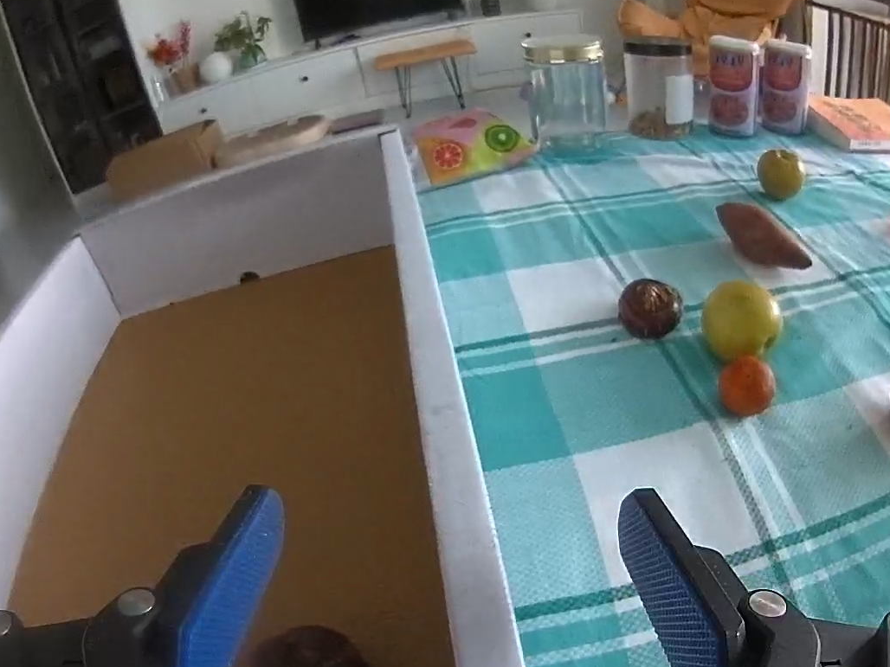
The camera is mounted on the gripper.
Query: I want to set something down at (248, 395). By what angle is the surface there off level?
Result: 0°
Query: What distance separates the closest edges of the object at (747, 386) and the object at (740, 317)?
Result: 1.5 cm
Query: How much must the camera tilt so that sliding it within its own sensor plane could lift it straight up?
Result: 39°
